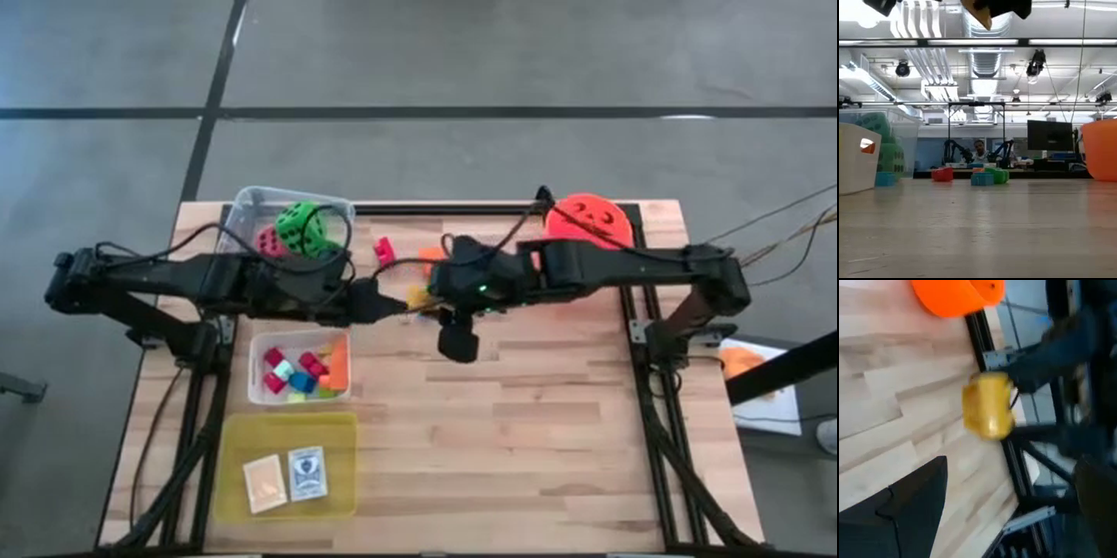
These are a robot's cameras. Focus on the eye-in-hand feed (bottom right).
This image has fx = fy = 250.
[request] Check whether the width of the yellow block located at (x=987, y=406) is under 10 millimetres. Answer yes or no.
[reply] No.
